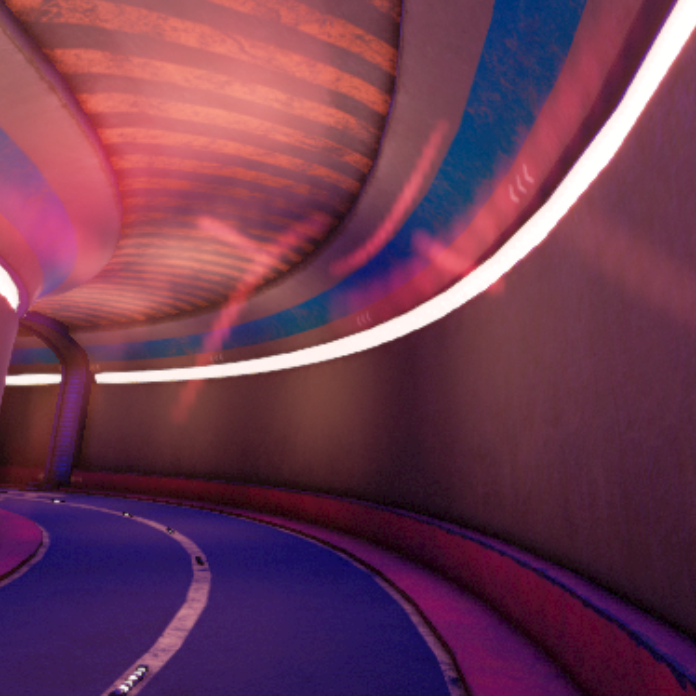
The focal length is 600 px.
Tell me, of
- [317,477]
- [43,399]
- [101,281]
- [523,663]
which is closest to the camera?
[523,663]

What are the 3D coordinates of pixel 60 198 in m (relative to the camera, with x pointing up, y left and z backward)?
(4.69, 8.88, -17.55)

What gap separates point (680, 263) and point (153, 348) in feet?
133

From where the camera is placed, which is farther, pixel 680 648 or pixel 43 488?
pixel 43 488

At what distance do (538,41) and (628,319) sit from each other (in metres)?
4.69

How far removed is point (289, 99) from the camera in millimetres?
14713

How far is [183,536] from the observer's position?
24387mm

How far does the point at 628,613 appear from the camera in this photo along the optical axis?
343 inches

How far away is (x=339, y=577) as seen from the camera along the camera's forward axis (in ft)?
58.6

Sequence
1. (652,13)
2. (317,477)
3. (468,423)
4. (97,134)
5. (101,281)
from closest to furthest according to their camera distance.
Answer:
(652,13) → (97,134) → (468,423) → (317,477) → (101,281)

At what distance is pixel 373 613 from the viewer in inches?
559

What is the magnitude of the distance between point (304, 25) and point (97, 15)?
4.41m

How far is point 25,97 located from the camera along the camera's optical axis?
12697 mm

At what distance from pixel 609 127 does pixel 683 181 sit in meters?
3.36

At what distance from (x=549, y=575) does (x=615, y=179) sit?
6.84 metres

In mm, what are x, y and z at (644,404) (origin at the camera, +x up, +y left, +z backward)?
(-679, -4010, -8454)

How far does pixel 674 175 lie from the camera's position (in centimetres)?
693

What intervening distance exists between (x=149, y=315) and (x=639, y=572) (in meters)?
36.3

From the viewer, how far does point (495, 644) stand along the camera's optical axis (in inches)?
464

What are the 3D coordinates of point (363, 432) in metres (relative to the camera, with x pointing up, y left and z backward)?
(-3.39, -0.64, -26.83)

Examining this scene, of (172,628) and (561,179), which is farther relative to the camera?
(172,628)

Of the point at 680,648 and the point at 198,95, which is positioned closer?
the point at 680,648

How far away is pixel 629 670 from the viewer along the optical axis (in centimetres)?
801
